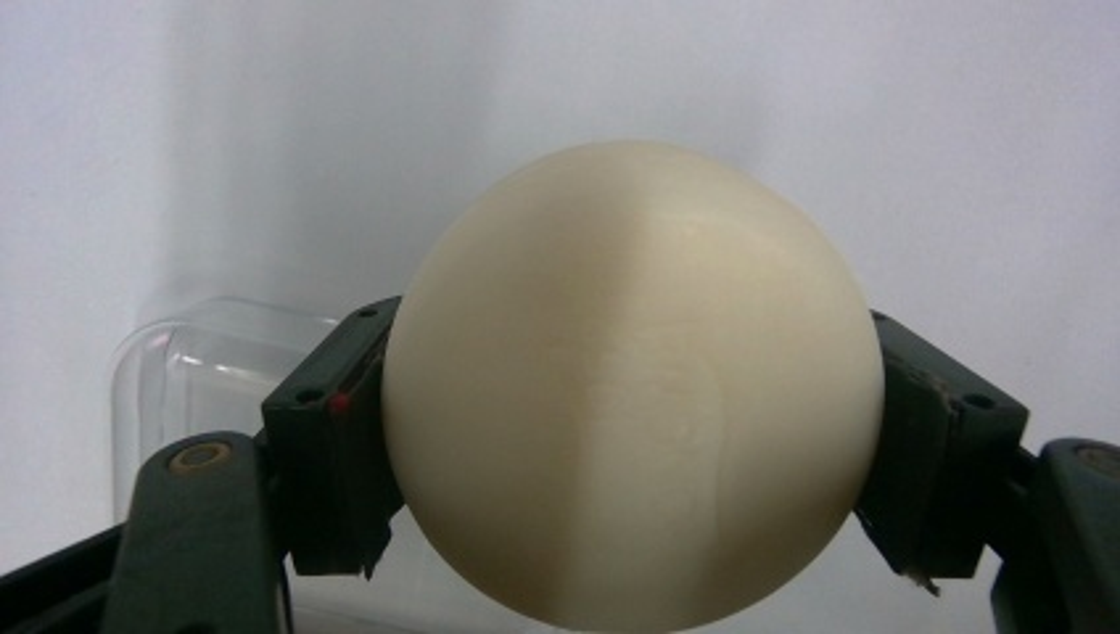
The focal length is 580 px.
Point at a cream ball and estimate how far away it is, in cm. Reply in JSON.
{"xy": [632, 389], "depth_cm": 7.0}
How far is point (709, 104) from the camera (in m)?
0.14
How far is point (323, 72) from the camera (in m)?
0.14
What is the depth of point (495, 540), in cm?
7.6
